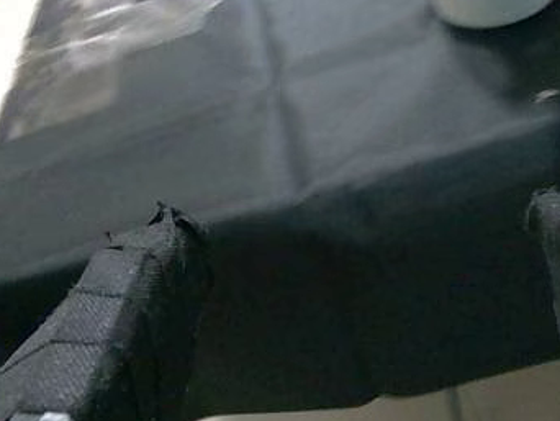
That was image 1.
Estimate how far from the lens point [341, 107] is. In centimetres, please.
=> ~28.0 centimeters
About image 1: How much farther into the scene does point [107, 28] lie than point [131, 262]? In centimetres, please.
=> ~31.2 centimeters
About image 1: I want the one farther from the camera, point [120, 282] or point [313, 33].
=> point [313, 33]
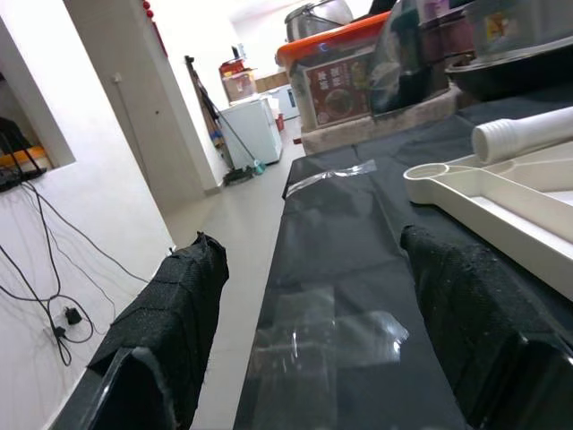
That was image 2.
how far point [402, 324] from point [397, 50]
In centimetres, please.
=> ~108.8 centimeters
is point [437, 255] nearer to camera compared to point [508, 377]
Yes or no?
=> no
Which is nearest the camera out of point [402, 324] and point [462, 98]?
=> point [402, 324]
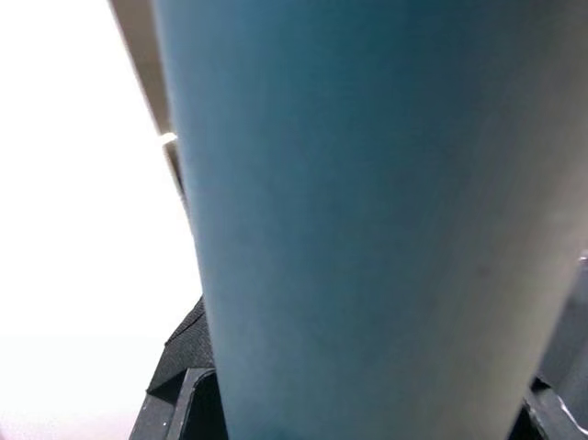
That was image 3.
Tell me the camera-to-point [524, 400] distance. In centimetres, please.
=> ~6.3 centimeters
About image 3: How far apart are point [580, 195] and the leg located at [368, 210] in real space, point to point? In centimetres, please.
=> ~2.6 centimeters
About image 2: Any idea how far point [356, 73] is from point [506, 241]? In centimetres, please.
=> ~96.5 centimeters
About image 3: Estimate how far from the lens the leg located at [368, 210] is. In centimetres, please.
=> ~4.1 centimeters
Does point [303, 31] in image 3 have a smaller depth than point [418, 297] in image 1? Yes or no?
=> yes
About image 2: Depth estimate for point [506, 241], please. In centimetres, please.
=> ~32.0 centimeters
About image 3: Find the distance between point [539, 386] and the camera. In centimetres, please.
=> ~6.6 centimeters
